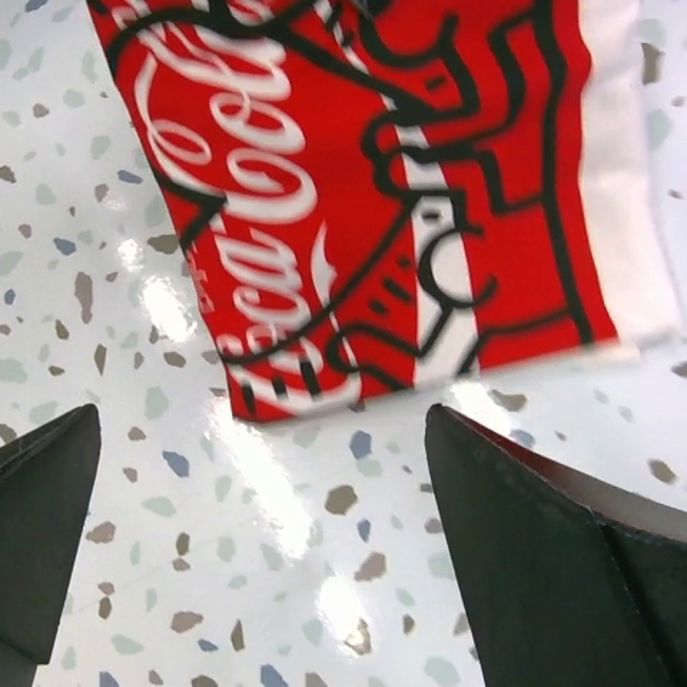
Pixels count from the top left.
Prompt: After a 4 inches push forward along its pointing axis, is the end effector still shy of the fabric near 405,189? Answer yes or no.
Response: Yes

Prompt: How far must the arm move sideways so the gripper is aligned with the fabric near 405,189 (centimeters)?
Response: Close to 6.7 centimeters right.

